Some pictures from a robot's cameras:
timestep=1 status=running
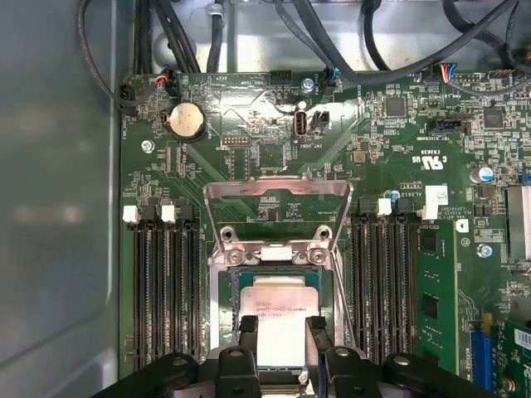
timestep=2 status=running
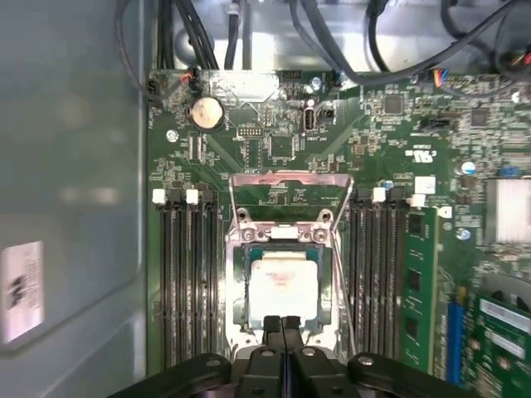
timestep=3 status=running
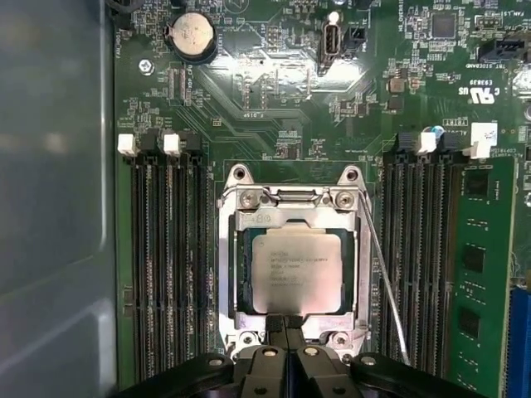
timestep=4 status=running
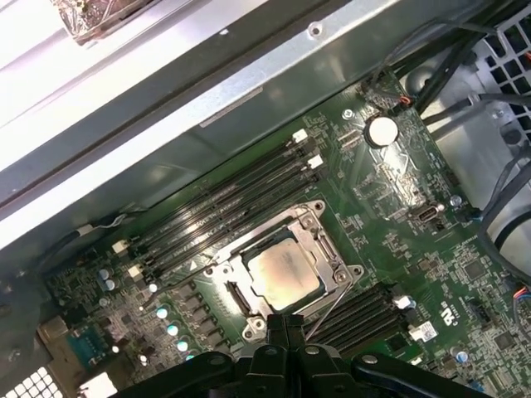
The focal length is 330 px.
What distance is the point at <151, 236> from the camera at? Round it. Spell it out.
Twenty-four centimetres.
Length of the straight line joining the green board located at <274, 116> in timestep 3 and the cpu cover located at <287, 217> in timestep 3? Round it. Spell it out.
Five centimetres.
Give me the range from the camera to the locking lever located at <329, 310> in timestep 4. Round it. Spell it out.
Twenty-four centimetres.
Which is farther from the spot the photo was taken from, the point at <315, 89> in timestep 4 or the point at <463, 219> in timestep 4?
The point at <463, 219> in timestep 4.
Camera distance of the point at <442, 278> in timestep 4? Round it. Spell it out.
Twenty-four centimetres.
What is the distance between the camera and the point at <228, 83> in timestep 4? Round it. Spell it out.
Nine centimetres.
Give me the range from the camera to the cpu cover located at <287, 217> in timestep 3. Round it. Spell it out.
Sixteen centimetres.
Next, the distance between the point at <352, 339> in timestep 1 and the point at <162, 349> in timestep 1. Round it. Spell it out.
Eleven centimetres.
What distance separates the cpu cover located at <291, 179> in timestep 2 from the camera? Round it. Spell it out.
Twenty-two centimetres.
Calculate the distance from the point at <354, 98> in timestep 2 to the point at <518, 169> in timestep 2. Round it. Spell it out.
Twelve centimetres.
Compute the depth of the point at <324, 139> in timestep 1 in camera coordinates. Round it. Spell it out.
Nineteen centimetres.
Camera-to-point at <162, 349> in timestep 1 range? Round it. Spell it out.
Eighteen centimetres.
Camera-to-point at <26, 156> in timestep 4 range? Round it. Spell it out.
Nine centimetres.
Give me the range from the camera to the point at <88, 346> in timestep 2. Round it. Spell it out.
Fifteen centimetres.
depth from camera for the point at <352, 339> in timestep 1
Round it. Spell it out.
Eighteen centimetres.
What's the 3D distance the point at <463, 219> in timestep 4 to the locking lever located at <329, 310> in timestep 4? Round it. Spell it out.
Twelve centimetres.
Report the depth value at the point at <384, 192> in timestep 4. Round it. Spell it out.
Twenty-four centimetres.
